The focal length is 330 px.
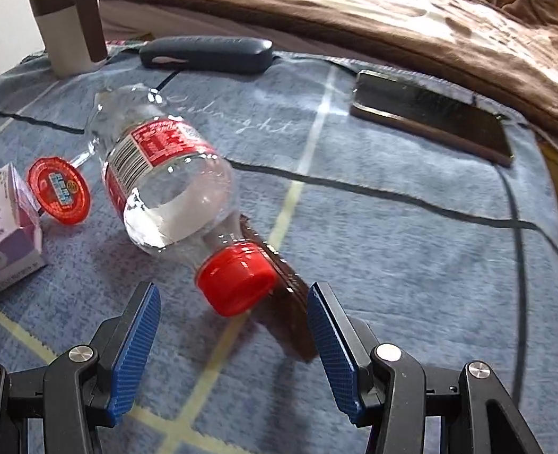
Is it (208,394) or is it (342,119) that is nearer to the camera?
(208,394)

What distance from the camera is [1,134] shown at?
0.234m

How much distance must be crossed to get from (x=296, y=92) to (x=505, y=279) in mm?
221

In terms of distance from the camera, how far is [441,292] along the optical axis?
0.158m

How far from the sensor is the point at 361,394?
72 mm

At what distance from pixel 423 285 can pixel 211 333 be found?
0.360ft

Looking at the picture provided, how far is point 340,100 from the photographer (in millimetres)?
265

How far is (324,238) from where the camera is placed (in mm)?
178

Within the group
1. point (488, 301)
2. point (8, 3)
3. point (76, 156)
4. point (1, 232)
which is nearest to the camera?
point (1, 232)

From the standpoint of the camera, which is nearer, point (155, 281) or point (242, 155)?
point (155, 281)

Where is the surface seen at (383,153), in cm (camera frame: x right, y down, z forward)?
(7.6, -5.1, 22.3)

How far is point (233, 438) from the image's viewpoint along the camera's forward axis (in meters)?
0.114

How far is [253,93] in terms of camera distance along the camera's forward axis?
0.881 ft

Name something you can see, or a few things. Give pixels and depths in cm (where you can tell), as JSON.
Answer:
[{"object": "brown blanket", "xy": [398, 6], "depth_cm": 76.7}, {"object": "clear plastic bottle", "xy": [167, 186]}, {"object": "brown wrapper", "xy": [286, 314], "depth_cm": 14.5}, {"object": "red round lid", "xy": [58, 189], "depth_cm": 16.1}, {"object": "dark glasses case", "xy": [207, 54]}, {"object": "phone", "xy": [432, 122], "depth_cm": 24.8}]

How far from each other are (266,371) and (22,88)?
0.408 metres

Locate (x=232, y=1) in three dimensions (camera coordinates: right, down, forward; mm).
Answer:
(-76, -441, 530)

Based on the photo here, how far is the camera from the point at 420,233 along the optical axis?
181 millimetres

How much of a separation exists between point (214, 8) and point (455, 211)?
1.931ft
